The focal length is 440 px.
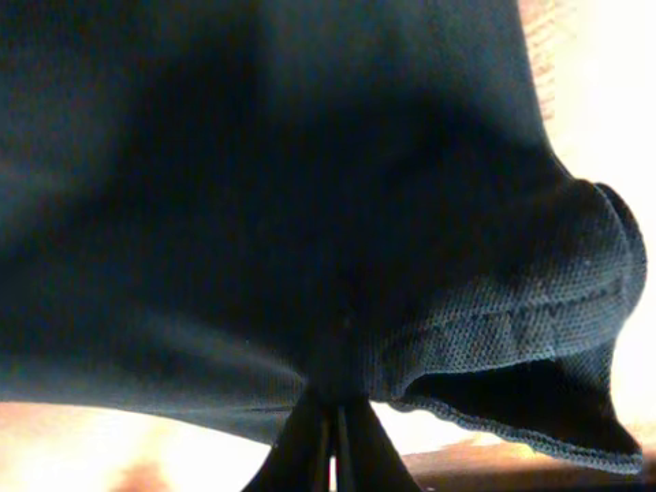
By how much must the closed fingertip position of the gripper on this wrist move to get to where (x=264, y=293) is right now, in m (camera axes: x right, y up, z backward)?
(-0.025, 0.017, -0.074)

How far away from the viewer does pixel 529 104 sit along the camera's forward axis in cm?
12.3

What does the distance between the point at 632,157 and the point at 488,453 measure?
168 mm

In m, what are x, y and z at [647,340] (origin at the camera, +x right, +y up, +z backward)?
(0.117, -0.035, -0.160)

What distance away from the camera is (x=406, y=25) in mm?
118

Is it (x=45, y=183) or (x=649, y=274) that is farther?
(x=45, y=183)

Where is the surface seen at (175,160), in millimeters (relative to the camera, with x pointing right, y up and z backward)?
(-55, 31, -160)

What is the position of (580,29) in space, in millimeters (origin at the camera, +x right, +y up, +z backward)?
(65, 56, -112)

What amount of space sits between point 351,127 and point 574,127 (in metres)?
0.065

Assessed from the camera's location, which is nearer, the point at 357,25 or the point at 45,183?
the point at 357,25

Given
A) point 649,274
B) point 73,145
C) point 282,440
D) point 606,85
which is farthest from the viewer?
point 73,145

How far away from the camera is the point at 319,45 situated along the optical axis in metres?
0.126

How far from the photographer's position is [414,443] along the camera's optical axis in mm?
243

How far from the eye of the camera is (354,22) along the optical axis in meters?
0.121

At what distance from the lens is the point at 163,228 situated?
17.3 centimetres

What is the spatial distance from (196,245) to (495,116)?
11.5 centimetres

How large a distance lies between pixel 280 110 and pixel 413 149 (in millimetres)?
44

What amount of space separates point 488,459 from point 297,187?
0.181 metres

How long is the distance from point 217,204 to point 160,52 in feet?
0.174

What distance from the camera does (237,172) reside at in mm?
156

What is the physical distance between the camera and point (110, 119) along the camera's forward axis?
0.519 ft

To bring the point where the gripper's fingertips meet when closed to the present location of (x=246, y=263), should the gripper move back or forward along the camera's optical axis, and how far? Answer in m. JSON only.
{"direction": "forward", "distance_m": 0.073}

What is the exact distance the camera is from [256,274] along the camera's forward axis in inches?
6.61

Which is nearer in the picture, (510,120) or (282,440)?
(282,440)

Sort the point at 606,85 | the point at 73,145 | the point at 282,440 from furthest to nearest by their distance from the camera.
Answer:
the point at 73,145 > the point at 606,85 > the point at 282,440

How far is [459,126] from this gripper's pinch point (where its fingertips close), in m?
0.086

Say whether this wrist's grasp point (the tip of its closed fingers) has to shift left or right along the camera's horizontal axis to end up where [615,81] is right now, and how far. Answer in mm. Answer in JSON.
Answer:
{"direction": "right", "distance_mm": 76}
